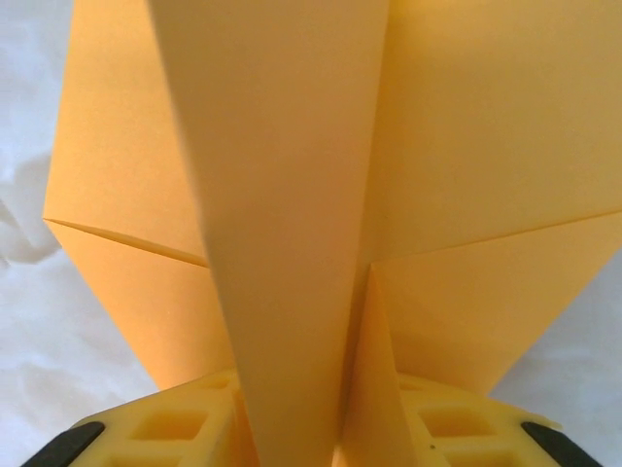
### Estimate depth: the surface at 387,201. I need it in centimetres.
around 8.6 centimetres

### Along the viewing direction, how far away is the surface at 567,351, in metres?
around 0.081 metres

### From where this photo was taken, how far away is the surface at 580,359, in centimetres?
around 8.1 centimetres

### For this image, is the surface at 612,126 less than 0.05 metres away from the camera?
nope

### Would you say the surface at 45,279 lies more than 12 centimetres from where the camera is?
nope

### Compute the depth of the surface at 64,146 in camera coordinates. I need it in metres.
around 0.085 metres

